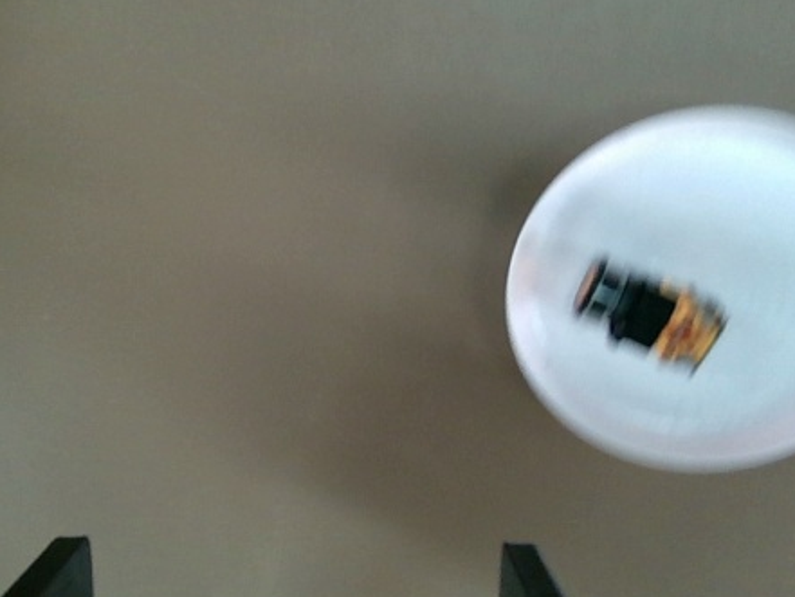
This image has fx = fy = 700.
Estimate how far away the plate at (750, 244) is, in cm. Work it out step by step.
Real span ≈ 18.7 cm
Opposite edges: (712, 107), (712, 469)
Span in pixels = 469 - 107 = 362 px
Distance from the camera = focal length · real span / span in pixels = 700 · 18.7 / 362 = 36.2 cm
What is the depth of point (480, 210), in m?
0.383
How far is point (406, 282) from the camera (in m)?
0.410
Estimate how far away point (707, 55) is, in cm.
32.5
